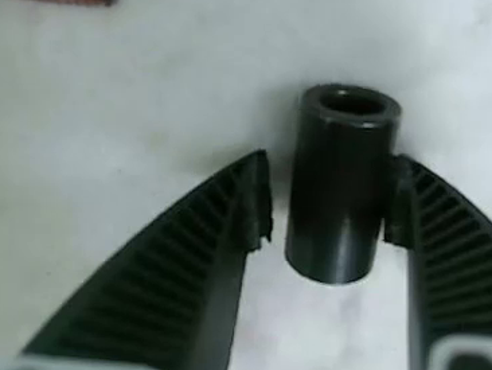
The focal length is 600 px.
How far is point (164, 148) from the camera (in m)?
0.14
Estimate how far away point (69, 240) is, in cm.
14.6
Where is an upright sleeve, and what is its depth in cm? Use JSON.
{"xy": [343, 205], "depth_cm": 12.2}
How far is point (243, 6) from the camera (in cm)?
12.6
